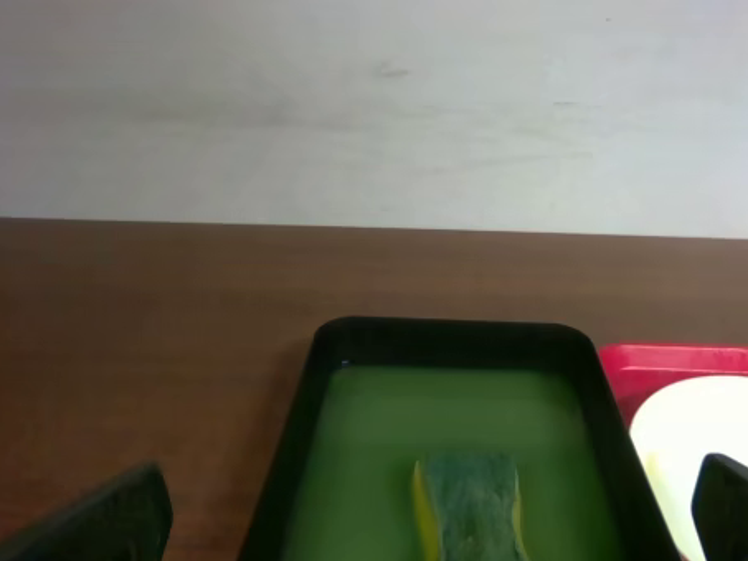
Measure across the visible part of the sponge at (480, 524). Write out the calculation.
Real size ≈ 4.8 cm
Edge pixels: (420, 531), (518, 520)
Size in pixels = √((518 - 420)² + (531 - 520)²) = 99 px
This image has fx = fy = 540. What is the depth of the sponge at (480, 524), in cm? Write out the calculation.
Depth = focal length × real size / size in pixels = 540 × 4.8 / 99 = 26.2 cm
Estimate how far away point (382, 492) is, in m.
0.296
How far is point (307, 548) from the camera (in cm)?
26.4
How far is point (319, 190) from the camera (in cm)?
59.9
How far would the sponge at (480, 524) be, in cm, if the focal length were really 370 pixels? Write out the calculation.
Depth = focal length × real size / size in pixels = 370 × 4.8 / 99 = 17.9 cm
